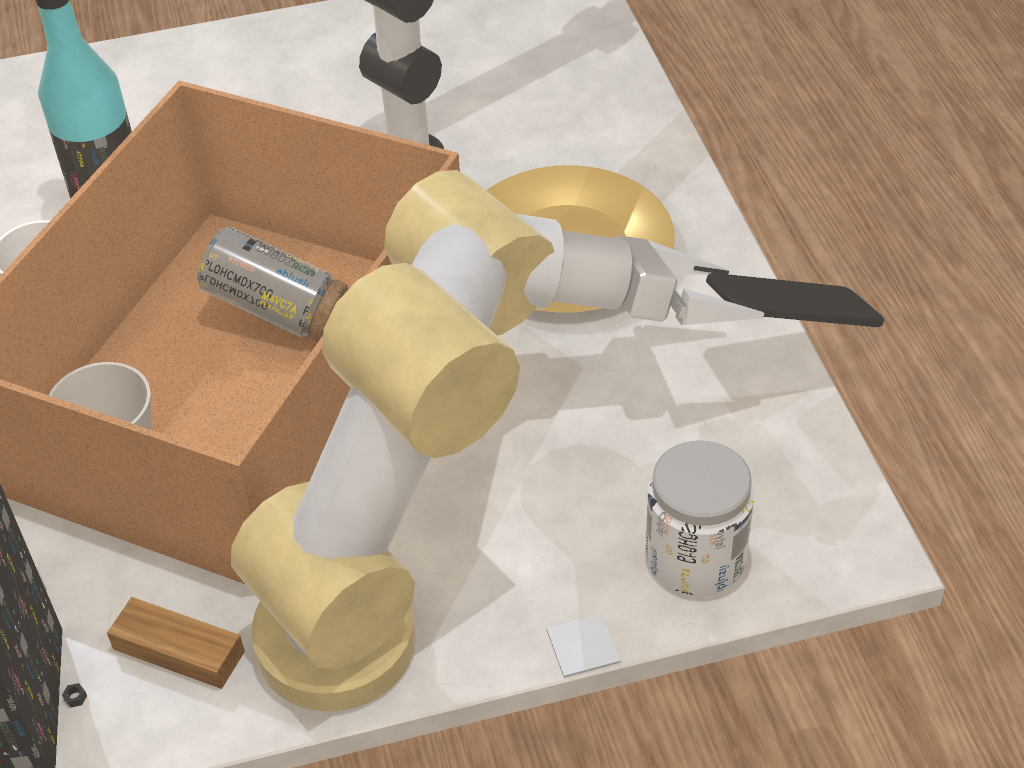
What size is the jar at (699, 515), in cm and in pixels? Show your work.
True size ≈ 12.9 cm
Endpoints: (696, 594), (703, 441)
Size in the image = sqrt((703 - 696)^2 + (594 - 441)^2) = 153 px
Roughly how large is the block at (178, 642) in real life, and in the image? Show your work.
True size ≈ 10.7 cm
Endpoints: (116, 620), (236, 664)
Size in the image = sqrt((236 - 116)^2 + (664 - 620)^2) = 128 px
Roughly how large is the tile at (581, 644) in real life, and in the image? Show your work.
True size ≈ 4.8 cm
Endpoints: (555, 652), (611, 637)
Size in the image = sqrt((611 - 555)^2 + (652 - 637)^2) = 58 px
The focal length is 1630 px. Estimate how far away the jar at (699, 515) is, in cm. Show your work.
Depth = focal length * true size / size in the image = 1630 * 12.9 / 153 = 137.4 cm
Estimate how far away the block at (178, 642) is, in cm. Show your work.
Depth = focal length * true size / size in the image = 1630 * 10.7 / 128 = 136.3 cm
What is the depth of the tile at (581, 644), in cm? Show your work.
Depth = focal length * true size / size in the image = 1630 * 4.8 / 58 = 134.9 cm
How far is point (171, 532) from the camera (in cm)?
137.1
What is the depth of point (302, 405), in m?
1.327
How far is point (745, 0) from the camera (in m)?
3.537
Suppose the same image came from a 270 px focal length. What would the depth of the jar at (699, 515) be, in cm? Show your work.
Depth = focal length * true size / size in the image = 270 * 12.9 / 153 = 22.8 cm
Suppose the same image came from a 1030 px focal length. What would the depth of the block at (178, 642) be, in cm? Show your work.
Depth = focal length * true size / size in the image = 1030 * 10.7 / 128 = 86.1 cm
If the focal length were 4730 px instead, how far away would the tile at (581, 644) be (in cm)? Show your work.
Depth = focal length * true size / size in the image = 4730 * 4.8 / 58 = 391.4 cm
